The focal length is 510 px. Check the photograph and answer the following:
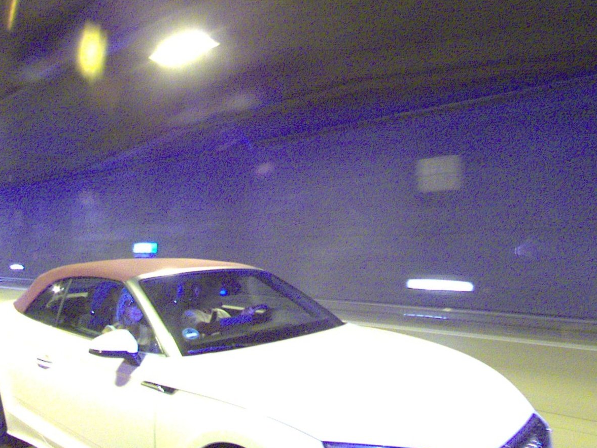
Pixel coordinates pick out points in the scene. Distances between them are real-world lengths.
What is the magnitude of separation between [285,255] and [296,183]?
1.82 m

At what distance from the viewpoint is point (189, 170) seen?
51.2 ft

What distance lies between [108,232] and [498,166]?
13.6 metres

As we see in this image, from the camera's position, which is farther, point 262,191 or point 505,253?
point 262,191

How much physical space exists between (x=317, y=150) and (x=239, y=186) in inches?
110

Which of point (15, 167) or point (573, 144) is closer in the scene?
point (573, 144)

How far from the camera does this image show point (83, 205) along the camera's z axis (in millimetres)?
19354

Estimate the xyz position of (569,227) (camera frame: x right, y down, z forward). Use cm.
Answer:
(476, 6, 924)

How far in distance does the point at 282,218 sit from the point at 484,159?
516 centimetres

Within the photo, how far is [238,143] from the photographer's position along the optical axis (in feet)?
47.1

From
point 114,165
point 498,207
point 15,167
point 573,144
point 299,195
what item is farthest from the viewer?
point 15,167

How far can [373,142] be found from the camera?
11.7 meters

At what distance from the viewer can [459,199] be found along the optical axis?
1044 cm

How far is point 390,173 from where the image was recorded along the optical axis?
11.4 m

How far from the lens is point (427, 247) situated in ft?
35.4

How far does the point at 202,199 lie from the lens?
15.1 metres

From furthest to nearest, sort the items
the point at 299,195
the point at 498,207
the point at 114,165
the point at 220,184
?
the point at 114,165 > the point at 220,184 > the point at 299,195 > the point at 498,207

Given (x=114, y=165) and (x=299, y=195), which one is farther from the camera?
(x=114, y=165)

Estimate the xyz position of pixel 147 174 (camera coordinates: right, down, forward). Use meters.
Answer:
(-5.13, -1.62, 16.92)

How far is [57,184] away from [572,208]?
1896 cm

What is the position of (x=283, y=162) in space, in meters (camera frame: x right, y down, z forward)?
(-0.42, -1.55, 13.30)

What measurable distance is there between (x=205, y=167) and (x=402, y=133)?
21.0 feet

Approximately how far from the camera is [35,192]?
21822mm
